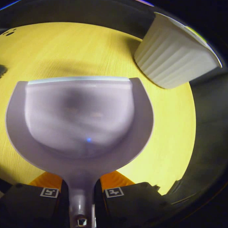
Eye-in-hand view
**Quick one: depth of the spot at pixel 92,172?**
Seen from the camera, the spot at pixel 92,172 lies at a depth of 10cm.

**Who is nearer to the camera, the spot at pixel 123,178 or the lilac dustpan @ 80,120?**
In this photo, of the spot at pixel 123,178 and the lilac dustpan @ 80,120, the one closer to the camera is the spot at pixel 123,178.

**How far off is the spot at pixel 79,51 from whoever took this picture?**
The spot at pixel 79,51 appears at a camera distance of 25cm.

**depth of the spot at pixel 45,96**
The z-distance from the camera to the spot at pixel 45,96 is 14cm.

